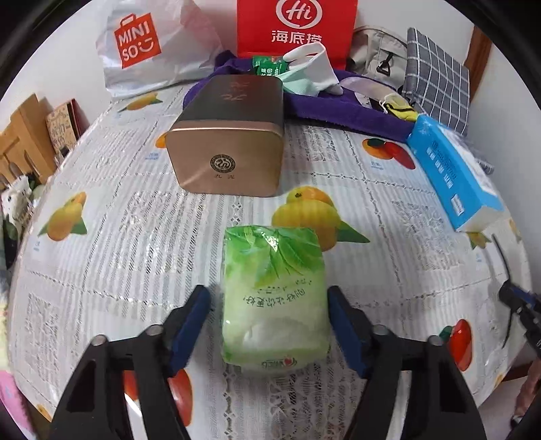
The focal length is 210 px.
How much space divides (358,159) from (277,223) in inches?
5.01

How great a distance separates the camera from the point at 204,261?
13.3 centimetres

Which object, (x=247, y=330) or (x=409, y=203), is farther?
(x=409, y=203)

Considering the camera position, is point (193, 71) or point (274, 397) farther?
point (193, 71)

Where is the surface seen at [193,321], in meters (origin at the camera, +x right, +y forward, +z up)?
(-0.034, 0.087, -0.040)

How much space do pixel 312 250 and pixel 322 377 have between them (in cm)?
7.9

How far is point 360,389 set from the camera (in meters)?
0.10

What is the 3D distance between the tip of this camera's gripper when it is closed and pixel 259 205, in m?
0.07

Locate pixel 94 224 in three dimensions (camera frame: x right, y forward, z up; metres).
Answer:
(-0.157, 0.141, 0.010)

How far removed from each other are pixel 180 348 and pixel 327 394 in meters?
0.09

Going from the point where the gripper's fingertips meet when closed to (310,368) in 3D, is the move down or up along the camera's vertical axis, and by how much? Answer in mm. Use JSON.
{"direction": "down", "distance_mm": 45}

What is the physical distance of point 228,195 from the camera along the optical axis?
16.3cm

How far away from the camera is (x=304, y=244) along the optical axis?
0.11 metres

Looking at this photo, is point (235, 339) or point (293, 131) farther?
point (293, 131)

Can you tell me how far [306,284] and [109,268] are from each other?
0.14m

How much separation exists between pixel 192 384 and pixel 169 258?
8.5 centimetres

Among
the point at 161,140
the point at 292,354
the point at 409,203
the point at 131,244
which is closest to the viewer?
the point at 292,354

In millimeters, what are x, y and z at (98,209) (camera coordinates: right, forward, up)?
(-161, 150, 25)

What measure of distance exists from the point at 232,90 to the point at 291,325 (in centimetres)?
17.5

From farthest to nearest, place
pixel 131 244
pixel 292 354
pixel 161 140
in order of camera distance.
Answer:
pixel 161 140 → pixel 131 244 → pixel 292 354

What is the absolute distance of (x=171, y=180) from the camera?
0.17 meters

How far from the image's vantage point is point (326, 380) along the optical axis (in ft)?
0.33

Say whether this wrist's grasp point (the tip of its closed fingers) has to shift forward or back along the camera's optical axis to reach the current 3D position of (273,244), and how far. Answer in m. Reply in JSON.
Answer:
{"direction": "back", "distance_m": 0.022}

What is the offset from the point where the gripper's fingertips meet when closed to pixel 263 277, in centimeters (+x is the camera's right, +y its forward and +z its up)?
(-0.2, -3.0, 1.4)

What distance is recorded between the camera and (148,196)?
0.16m

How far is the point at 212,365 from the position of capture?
102 millimetres

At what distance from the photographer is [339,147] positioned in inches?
8.22
